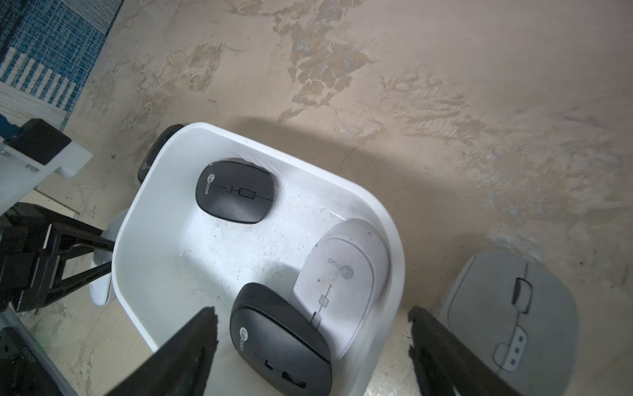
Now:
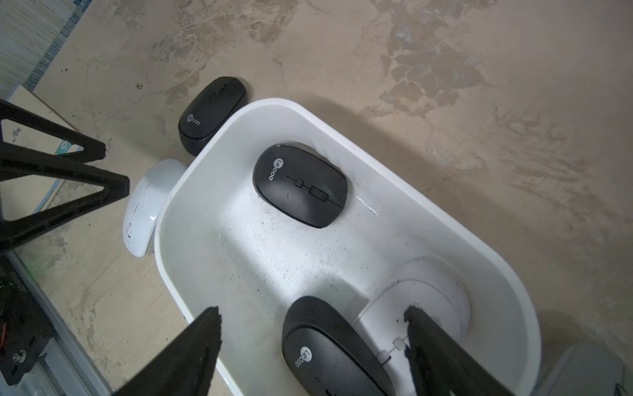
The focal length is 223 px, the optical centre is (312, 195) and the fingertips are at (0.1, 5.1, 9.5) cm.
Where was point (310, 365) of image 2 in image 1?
[249, 343]
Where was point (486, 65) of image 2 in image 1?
[368, 46]
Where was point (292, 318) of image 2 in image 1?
[234, 306]
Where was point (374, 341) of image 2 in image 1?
[305, 307]
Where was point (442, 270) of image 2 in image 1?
[358, 226]
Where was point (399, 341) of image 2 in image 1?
[322, 299]
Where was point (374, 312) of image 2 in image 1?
[302, 280]
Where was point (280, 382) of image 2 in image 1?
[233, 372]
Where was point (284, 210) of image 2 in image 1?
[224, 216]
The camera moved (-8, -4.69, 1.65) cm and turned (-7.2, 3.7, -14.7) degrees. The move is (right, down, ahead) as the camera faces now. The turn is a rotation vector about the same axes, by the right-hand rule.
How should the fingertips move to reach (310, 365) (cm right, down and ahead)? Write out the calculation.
Same point in image 1: (249, 343)
Lens distortion: small
With the camera's turn undone = (249, 343) rotated by (7.2, -3.7, 14.7) degrees = (207, 288)
Parallax in x = 207 - 310 = -103 px
Pixels from centre = 207 - 312 = -105 px
Depth = (focal length · move right - pixels from centre · move ahead) / parallax = (223 · (-8) - (-105) · 1.65) / (-103) = (-1784 - (-173.25)) / (-103) = -1610.75 / (-103) = 15.6 cm
Right of the camera ≈ -0.1 cm
Down from the camera ≈ 11.1 cm
From the fingertips = (right, down, depth) - fingertips = (-0.1, 11.1, 15.6) - (0.1, 5.1, 9.5) = (-0.2, 6.0, 6.1) cm
Would the fingertips close on that exact spot? no
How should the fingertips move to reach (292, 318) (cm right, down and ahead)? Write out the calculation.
Same point in image 1: (234, 306)
Lens distortion: small
With the camera's turn undone = (234, 306) rotated by (7.2, -3.7, 14.7) degrees = (200, 252)
Parallax in x = 200 - 292 = -92 px
Pixels from centre = 200 - 312 = -112 px
Depth = (focal length · move right - pixels from centre · move ahead) / parallax = (223 · (-8) - (-112) · 1.65) / (-92) = (-1784 - (-184.8)) / (-92) = -1599.2 / (-92) = 17.4 cm
Right of the camera ≈ -1.5 cm
Down from the camera ≈ 8.9 cm
From the fingertips = (right, down, depth) - fingertips = (-1.5, 8.9, 17.4) - (0.1, 5.1, 9.5) = (-1.6, 3.8, 7.9) cm
Would the fingertips close on that exact spot? no
